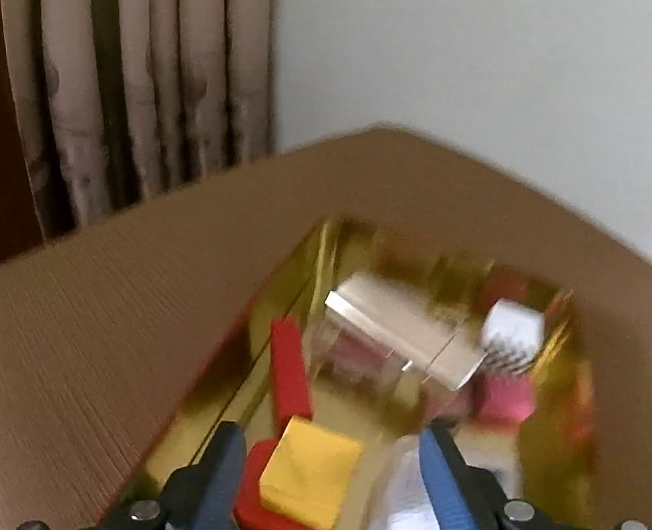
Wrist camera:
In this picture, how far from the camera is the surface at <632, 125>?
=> 37cm
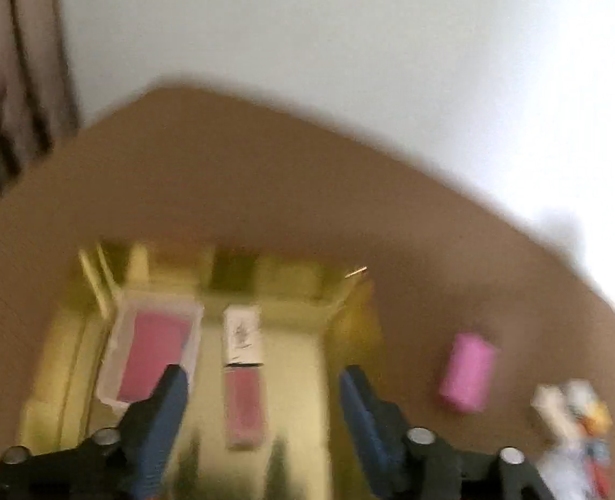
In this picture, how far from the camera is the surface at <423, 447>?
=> 7cm
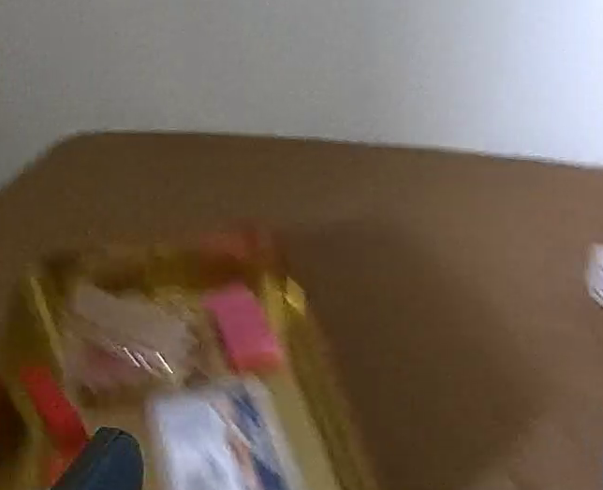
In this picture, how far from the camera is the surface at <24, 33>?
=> 70cm
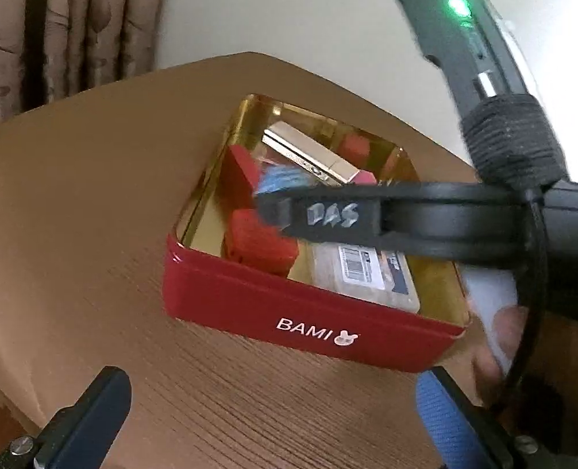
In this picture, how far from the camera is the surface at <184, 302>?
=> 19cm
